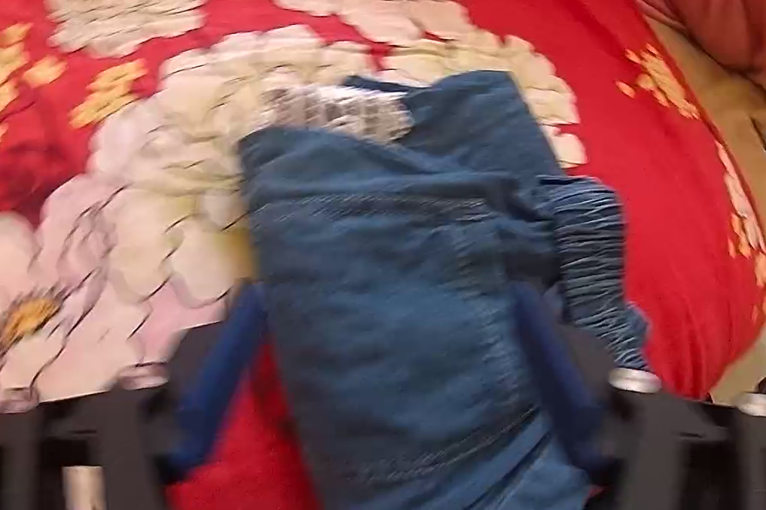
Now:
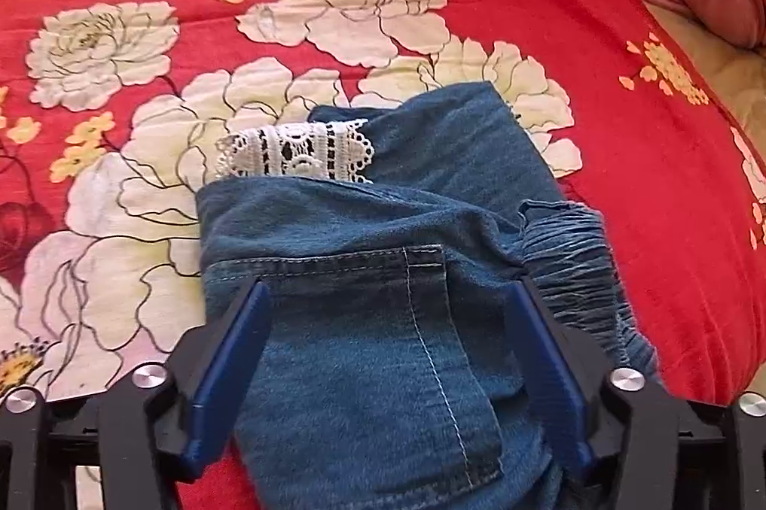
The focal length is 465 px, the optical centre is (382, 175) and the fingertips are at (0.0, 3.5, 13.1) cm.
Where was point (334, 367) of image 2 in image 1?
[394, 318]
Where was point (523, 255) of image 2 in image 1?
[553, 210]
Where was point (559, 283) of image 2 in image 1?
[585, 232]
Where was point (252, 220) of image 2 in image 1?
[304, 167]
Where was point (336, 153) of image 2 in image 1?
[377, 119]
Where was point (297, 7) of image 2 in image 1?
out of view
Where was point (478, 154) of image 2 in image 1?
[500, 138]
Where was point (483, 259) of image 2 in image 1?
[516, 216]
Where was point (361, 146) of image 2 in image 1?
[400, 116]
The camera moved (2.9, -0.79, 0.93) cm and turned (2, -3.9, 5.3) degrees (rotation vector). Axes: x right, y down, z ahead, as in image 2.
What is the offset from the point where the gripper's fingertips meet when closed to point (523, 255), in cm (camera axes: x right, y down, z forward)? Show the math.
Match in image 1: (553, 210)
Lens distortion: small
Without the rotation = (553, 210) rotated by (-2, 3.9, -5.3) degrees = (594, 210)
Shift in x = 594 - 523 = 71 px
Pixels from centre = 594 - 382 = 212 px
Depth = (focal length * move right - pixels from centre * move ahead) / shift = (465 * 2.9 - 212 * 0.93) / 71 = (1348.5 - 197.16) / 71 = 1151.34 / 71 = 16.2 cm
Right of the camera ≈ 5.2 cm
Down from the camera ≈ 2.9 cm
Offset = (right, down, depth) - fingertips = (5.2, 2.9, 16.2) - (0.0, 3.5, 13.1) = (5.2, -0.6, 3.1) cm
Is that point where the fingertips would close? no
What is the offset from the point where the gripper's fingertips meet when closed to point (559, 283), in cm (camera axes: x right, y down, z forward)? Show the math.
Match in image 1: (585, 232)
Lens distortion: too large to triangulate
Depth by eye ≈ 14.9 cm
Right of the camera ≈ 6.1 cm
Down from the camera ≈ 3.7 cm
Offset = (right, down, depth) - fingertips = (6.1, 3.7, 14.9) - (0.0, 3.5, 13.1) = (6.1, 0.2, 1.8) cm
Is that point where the fingertips would close? no
